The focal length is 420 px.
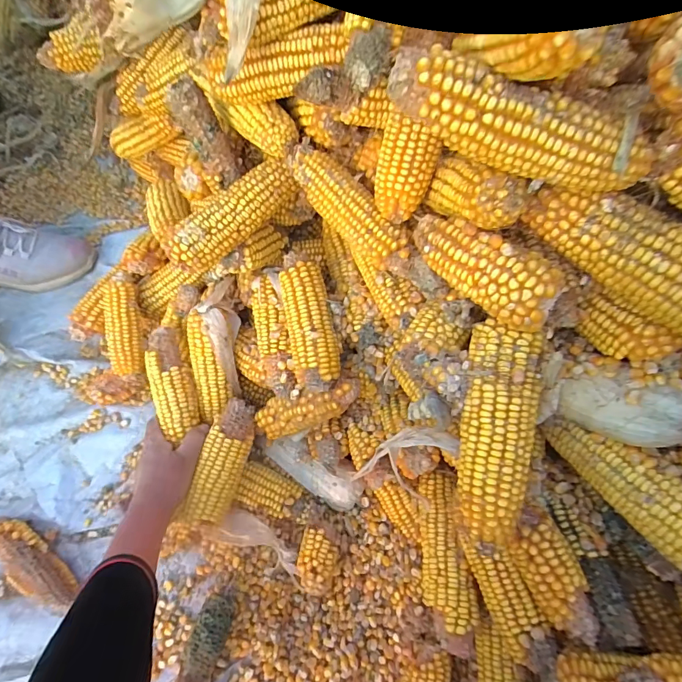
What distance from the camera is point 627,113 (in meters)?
0.232

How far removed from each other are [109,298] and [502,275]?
476 millimetres

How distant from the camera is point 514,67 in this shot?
21.2cm

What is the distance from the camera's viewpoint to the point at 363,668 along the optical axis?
0.444m

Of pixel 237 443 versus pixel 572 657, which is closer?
pixel 572 657

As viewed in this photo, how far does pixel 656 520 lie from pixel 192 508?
0.418 meters

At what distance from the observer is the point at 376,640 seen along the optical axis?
17.80 inches

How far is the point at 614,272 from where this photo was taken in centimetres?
27.0

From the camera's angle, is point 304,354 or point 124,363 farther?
point 124,363

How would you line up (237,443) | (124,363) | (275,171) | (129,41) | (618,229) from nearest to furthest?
(618,229)
(129,41)
(275,171)
(237,443)
(124,363)

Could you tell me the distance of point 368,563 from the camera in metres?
0.482

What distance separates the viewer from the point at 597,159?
0.777 feet

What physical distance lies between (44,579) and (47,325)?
354mm

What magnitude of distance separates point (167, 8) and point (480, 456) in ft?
1.291

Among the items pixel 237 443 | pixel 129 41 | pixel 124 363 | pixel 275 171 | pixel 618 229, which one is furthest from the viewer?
pixel 124 363

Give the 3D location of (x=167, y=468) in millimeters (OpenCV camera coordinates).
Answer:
(-184, 134, 441)

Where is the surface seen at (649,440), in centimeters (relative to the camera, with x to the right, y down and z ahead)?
(22.2, 7.1, 30.1)

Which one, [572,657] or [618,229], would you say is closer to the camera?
[618,229]

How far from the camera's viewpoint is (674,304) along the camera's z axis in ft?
0.841

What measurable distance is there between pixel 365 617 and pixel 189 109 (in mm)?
556

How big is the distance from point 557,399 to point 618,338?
62 millimetres

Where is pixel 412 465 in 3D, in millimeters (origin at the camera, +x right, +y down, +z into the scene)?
(75, 129, 435)

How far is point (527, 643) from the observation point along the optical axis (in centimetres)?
35.5
